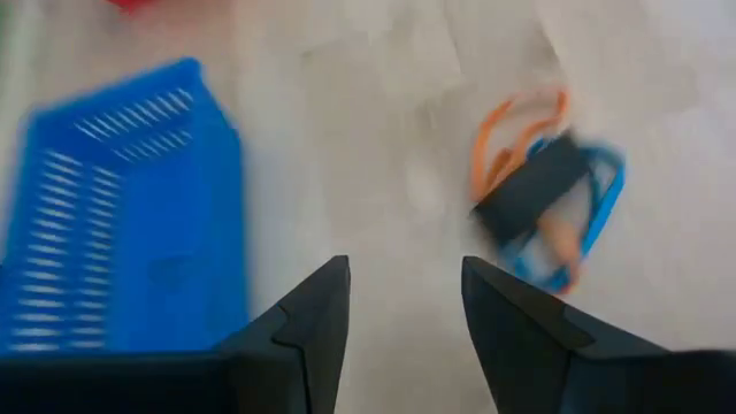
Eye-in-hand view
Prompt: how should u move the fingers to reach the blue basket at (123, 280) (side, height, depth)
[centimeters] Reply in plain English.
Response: From the current fingertip position, the blue basket at (123, 280) is reached by moving 15.8 cm to the left, 6.1 cm down and 9.7 cm forward.

